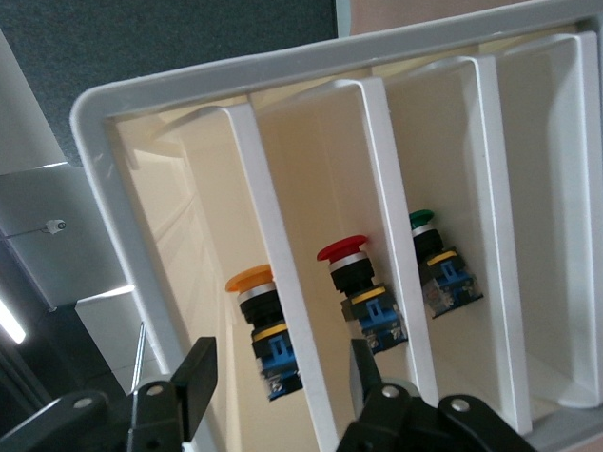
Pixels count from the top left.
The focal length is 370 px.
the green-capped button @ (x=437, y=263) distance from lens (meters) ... 0.267
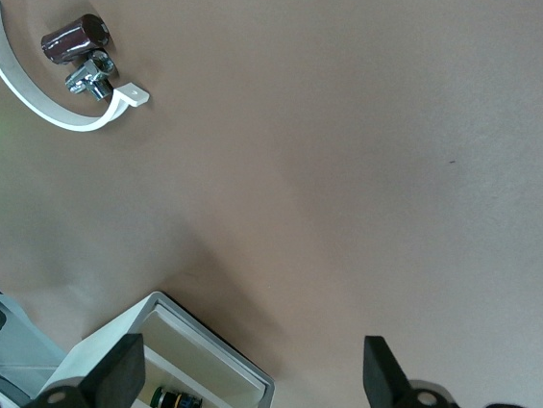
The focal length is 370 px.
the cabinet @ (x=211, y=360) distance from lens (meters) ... 0.632
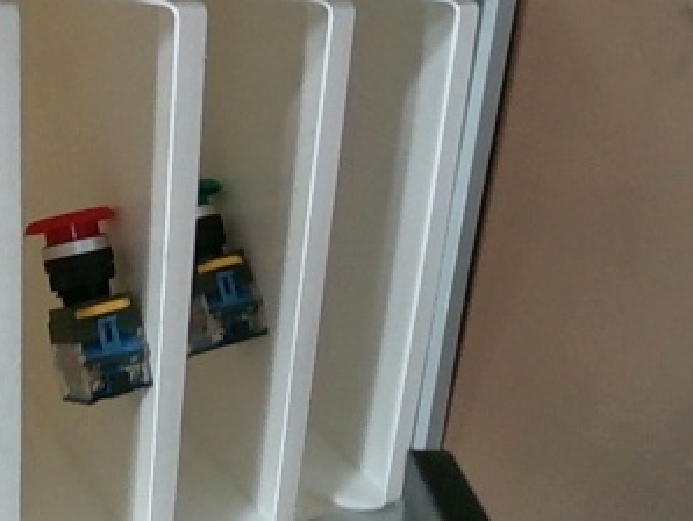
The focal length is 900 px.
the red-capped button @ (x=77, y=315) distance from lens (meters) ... 0.353
